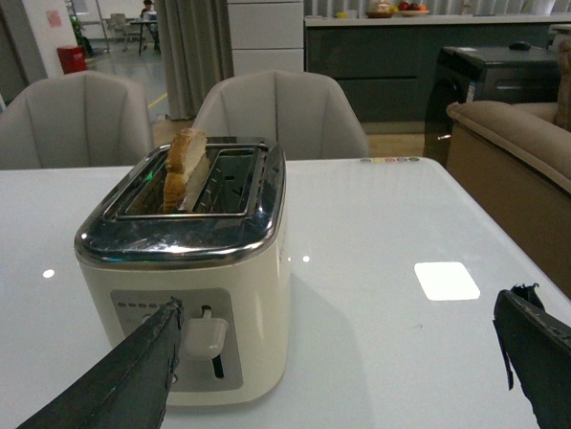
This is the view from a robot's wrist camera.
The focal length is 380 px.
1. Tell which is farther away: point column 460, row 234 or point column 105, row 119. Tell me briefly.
The farther one is point column 105, row 119.
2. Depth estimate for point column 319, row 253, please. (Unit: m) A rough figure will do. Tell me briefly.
Somewhere near 0.57 m.
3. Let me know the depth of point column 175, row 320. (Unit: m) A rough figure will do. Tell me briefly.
0.10 m or so.
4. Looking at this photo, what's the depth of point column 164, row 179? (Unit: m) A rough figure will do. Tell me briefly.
That's 0.37 m.
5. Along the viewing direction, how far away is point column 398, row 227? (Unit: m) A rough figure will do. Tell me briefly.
0.62 m, roughly.
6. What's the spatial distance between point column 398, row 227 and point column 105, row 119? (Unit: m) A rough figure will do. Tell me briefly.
About 0.83 m, straight-line.
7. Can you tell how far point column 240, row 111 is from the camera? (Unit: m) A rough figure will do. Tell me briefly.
Looks like 1.02 m.
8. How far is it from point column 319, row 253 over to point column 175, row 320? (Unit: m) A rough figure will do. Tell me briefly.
They're about 0.48 m apart.
